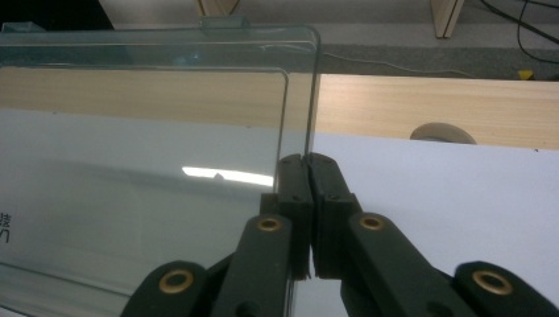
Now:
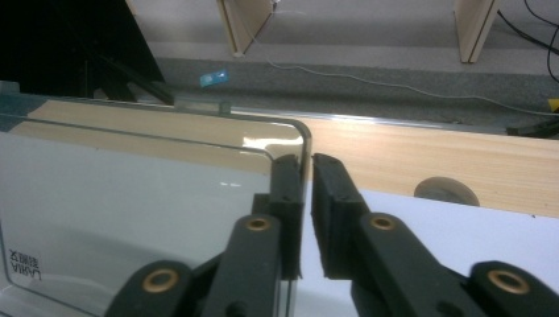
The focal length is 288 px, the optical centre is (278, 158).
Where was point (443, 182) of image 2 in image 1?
[438, 128]
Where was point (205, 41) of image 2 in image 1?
[176, 22]
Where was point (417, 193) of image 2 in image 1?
[412, 138]
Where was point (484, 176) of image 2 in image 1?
[480, 119]
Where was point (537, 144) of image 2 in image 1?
[530, 86]
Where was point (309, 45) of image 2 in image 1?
[285, 24]
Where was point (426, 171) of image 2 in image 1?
[420, 117]
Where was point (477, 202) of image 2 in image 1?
[475, 143]
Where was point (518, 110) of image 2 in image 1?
hidden
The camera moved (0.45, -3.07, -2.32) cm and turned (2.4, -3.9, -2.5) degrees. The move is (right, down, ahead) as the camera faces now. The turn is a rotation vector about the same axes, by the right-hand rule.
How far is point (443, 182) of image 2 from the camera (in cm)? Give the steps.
Same point in image 1: (438, 128)
Lens distortion: small
With the camera's turn undone = (438, 128) rotated by (-2.4, 3.9, 2.5) degrees = (465, 147)
Shift in y = 147 - 182 = -35 px
Pixels from centre = 147 - 158 = -11 px
Depth = (focal length × move down - pixels from centre × move ahead) / shift = (288 × (-3.07) - (-11) × (-2.32)) / (-35) = (-884.16 - 25.52) / (-35) = -909.68 / (-35) = 26.0 cm
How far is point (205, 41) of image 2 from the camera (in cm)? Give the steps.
Same point in image 1: (176, 22)
Lens distortion: small
With the camera's turn undone = (176, 22) rotated by (-2.4, 3.9, 2.5) degrees = (205, 35)
Shift in y = 35 - 41 = -6 px, too small to triangulate
Depth ≈ 185.4 cm
